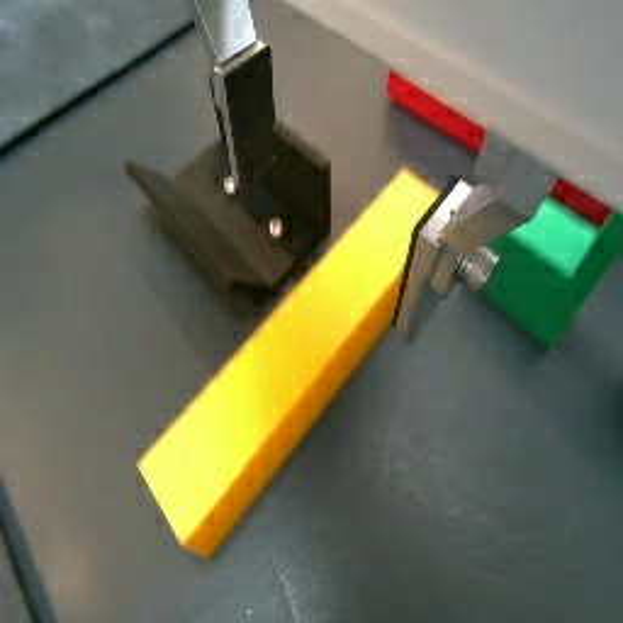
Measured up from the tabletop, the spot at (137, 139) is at 0.0 inches.
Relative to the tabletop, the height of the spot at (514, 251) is 1.4 inches.
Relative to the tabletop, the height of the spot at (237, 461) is 1.4 inches.
